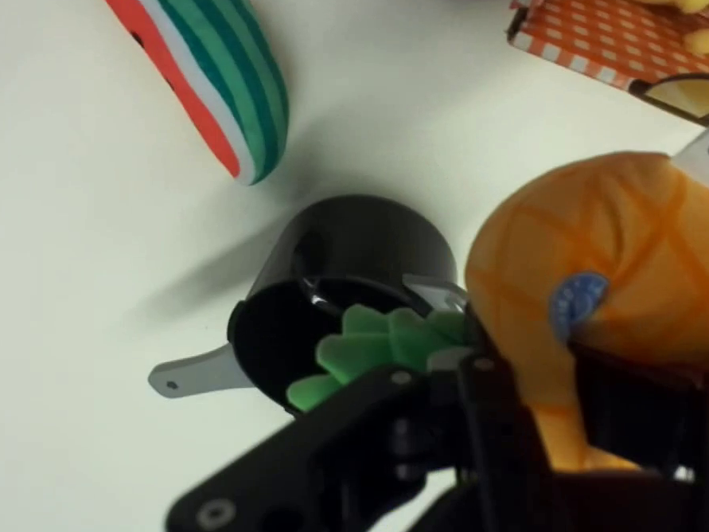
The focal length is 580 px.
| the point at column 539, row 127 camera range (m) | 0.31 |
| camera depth of the point at column 124, row 19 (m) | 0.27 |
| the point at column 60, row 330 z-depth (m) | 0.43 |
| the point at column 82, row 9 z distance from camera (m) | 0.30 |
| which nearer the point at column 85, row 517 or the point at column 377, row 521 | point at column 377, row 521 |
